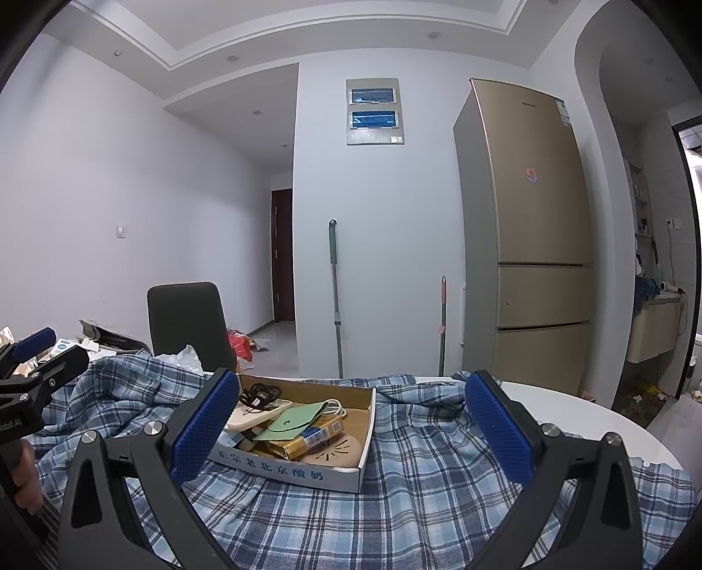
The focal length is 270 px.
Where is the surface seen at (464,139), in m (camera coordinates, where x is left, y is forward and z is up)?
(-0.575, 1.102, 0.769)

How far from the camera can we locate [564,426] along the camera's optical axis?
268 mm

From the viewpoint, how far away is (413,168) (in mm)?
1356

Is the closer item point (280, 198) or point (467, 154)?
point (467, 154)

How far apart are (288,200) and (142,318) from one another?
3084 mm

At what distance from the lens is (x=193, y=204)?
2234 mm

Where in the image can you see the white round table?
(571, 415)

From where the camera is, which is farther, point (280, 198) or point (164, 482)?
point (280, 198)

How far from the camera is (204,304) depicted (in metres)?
1.054

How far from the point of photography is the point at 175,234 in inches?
78.90

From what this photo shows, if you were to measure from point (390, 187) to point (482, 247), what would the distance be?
1.998 ft

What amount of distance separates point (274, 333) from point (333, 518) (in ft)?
12.067

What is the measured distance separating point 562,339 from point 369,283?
1013 millimetres

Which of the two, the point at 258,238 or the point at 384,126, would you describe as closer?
the point at 384,126

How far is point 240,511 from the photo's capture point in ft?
0.587

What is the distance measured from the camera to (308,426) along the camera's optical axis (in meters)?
0.292

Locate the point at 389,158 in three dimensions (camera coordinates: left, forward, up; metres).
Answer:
(-0.220, 1.368, 0.749)

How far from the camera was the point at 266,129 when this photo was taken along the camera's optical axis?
2479 millimetres
